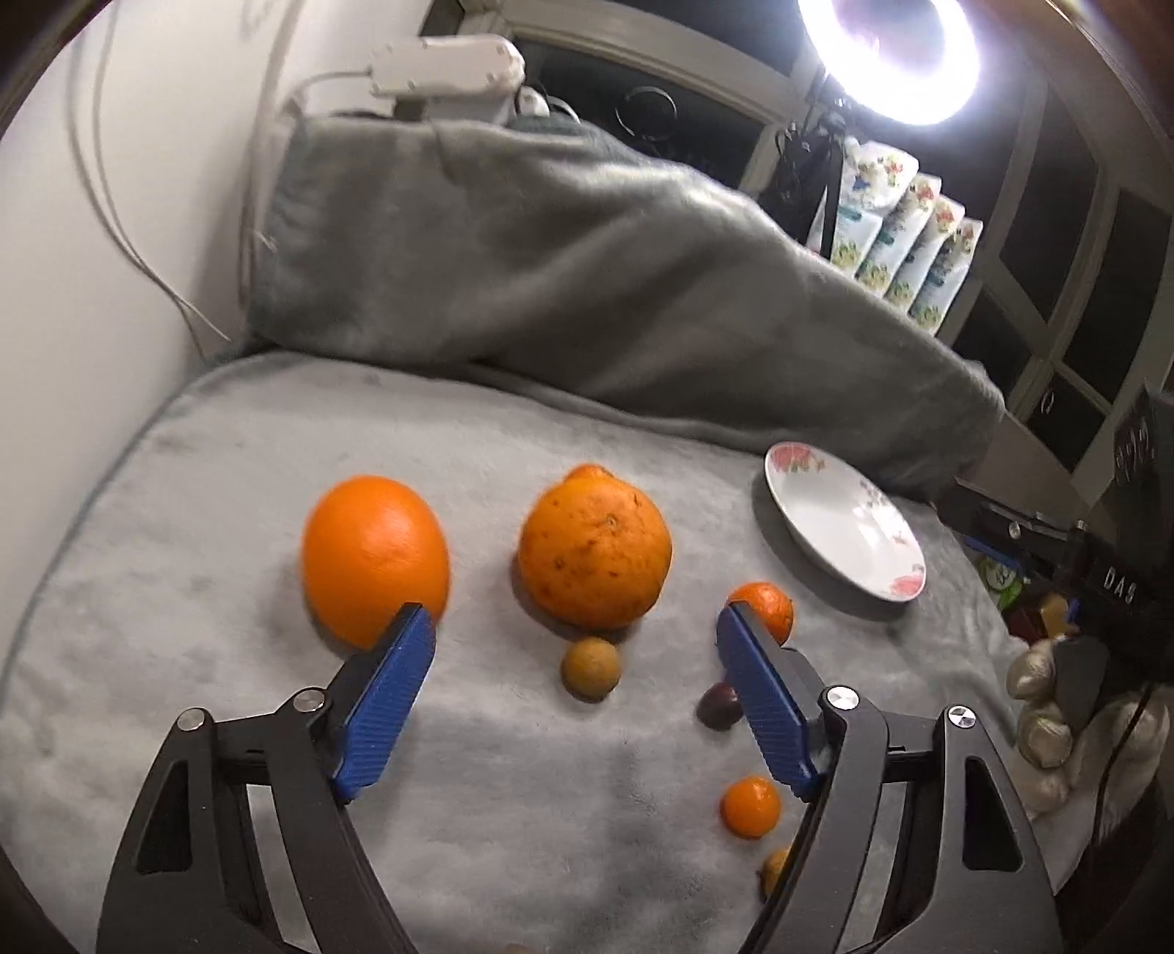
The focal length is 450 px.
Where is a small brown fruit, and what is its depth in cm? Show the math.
Position in the image: (591, 666)
Endpoints: (563, 657), (619, 681)
Apparent size = sqrt((619 - 563)^2 + (681 - 657)^2) = 61 px
Actual size ≈ 2.6 cm
Depth = focal length * actual size / apparent size = 450 * 2.6 / 61 = 19.2 cm
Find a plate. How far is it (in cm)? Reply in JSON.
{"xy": [844, 533], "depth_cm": 34.5}
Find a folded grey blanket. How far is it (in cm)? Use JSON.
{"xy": [588, 279], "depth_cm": 29.3}
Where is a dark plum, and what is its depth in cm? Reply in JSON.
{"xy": [717, 705], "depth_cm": 18.1}
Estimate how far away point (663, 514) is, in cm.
29.6
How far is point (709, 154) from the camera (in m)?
0.88
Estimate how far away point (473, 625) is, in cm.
19.5
